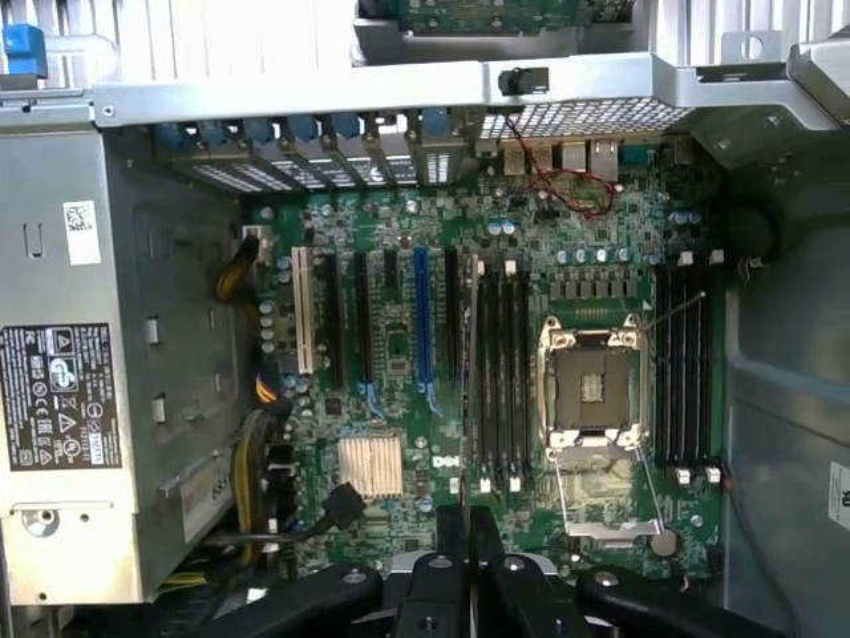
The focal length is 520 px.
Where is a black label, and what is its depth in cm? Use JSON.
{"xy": [56, 398], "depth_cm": 22.5}
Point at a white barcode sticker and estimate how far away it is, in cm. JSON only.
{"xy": [81, 233], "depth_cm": 21.8}
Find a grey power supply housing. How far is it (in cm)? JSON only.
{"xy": [146, 267], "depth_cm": 24.4}
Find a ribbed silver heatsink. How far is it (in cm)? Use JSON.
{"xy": [369, 464], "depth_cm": 37.0}
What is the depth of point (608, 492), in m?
0.375
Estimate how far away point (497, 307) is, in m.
0.361
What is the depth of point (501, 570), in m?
0.098
